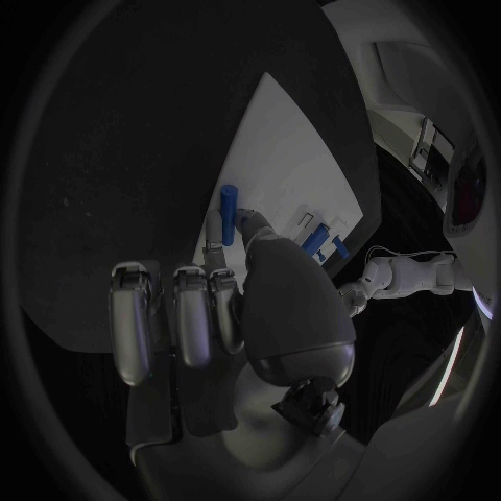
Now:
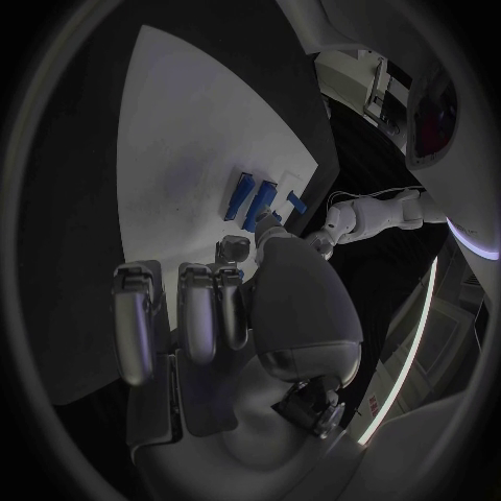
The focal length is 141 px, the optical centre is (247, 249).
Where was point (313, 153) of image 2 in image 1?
[361, 204]
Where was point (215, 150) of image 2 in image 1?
[290, 189]
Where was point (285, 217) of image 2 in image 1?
[326, 257]
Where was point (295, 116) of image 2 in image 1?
[353, 170]
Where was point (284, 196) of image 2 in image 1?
[331, 239]
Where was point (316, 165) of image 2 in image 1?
[362, 215]
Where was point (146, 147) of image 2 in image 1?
[243, 170]
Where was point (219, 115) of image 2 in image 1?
[299, 161]
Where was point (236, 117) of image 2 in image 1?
[310, 165]
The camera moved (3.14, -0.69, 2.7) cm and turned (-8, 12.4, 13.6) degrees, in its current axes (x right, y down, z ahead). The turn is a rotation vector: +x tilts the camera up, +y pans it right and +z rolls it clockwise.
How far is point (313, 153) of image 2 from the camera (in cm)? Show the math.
Match in image 1: (361, 204)
Lens distortion: too large to triangulate
Depth by eye ≈ 27.5 cm
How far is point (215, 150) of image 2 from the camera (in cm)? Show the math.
Match in image 1: (290, 189)
Lens distortion: too large to triangulate
Depth by eye ≈ 12.3 cm
